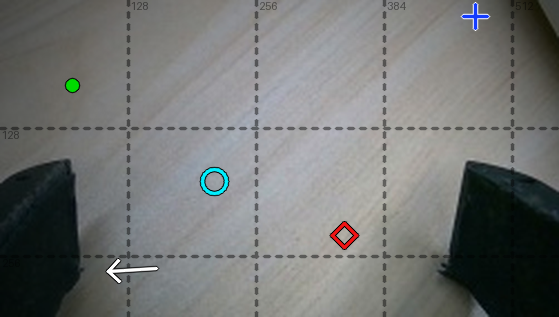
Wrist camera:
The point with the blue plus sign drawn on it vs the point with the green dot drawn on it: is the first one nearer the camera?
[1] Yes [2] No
2
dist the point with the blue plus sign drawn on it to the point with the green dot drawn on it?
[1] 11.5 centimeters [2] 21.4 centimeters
1
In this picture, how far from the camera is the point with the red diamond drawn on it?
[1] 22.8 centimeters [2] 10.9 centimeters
2
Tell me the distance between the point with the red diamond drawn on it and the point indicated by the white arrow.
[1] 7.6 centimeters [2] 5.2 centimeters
2
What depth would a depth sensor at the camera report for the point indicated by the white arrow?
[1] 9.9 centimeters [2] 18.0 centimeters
1
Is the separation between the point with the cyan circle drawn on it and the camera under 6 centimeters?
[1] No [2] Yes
1
